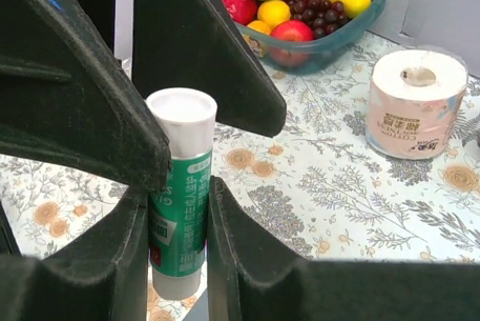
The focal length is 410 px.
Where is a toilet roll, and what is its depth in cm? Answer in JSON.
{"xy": [416, 101], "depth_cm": 48.5}
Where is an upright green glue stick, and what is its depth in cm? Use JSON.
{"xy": [183, 149], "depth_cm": 11.0}
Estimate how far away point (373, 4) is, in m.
0.681
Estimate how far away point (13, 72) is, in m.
0.112
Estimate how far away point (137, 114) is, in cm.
9.9
